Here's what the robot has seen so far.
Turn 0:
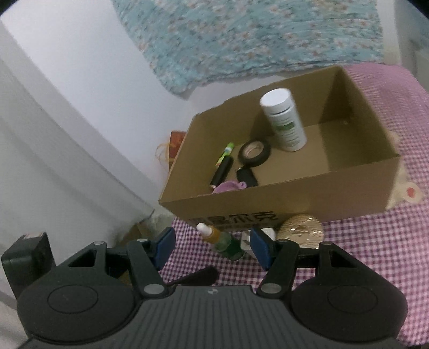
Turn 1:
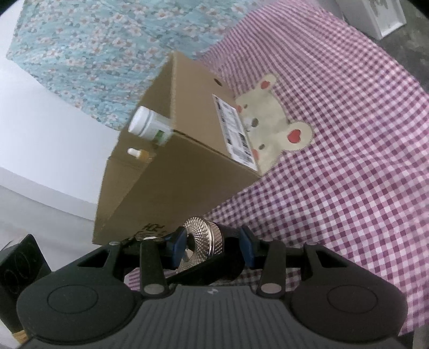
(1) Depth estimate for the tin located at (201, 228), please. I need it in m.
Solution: 0.14 m
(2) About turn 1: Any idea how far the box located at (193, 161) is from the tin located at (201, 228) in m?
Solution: 0.06 m
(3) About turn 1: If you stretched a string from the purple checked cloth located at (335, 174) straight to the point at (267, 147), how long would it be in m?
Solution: 0.08 m
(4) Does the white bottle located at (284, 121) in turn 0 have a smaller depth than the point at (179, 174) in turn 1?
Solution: nope
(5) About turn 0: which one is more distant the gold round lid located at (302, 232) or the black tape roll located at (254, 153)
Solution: the black tape roll
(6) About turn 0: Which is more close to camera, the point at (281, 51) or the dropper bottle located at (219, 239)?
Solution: the dropper bottle located at (219, 239)
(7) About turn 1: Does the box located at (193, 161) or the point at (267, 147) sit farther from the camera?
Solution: the point at (267, 147)
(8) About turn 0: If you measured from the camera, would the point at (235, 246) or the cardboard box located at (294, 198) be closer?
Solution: the cardboard box located at (294, 198)
